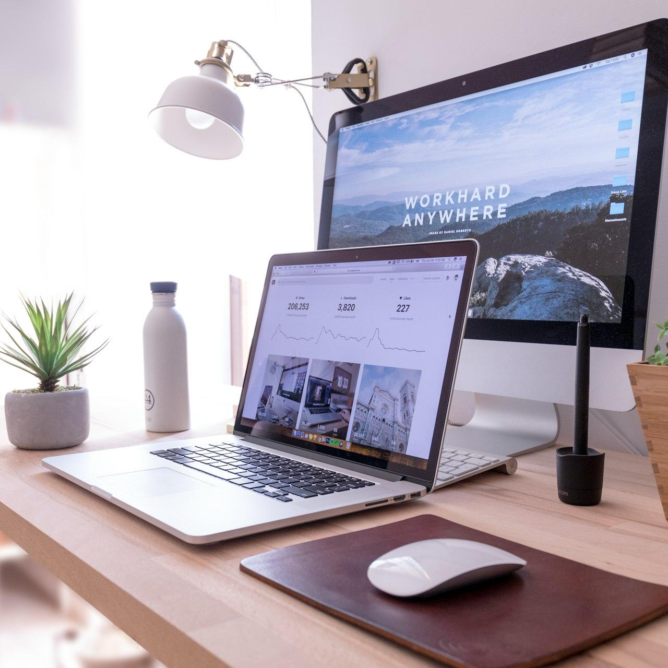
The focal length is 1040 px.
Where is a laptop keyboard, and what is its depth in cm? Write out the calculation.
Pixel: (263, 471)
Edges: (151, 451), (371, 485)
Size in the image = √((371 - 151)² + (485 - 451)²) = 223 px
Actual size ≈ 20.5 cm
Depth = focal length × actual size / size in the image = 1040 × 20.5 / 223 = 95.6 cm
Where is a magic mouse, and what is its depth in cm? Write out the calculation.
Pixel: (439, 567)
Edges: (367, 574), (523, 560)
Size in the image = √((523 - 367)² + (574 - 560)²) = 157 px
Actual size ≈ 10.8 cm
Depth = focal length × actual size / size in the image = 1040 × 10.8 / 157 = 71.5 cm
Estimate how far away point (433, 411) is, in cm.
92.8
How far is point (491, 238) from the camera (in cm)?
110.9
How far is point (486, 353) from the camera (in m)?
1.099
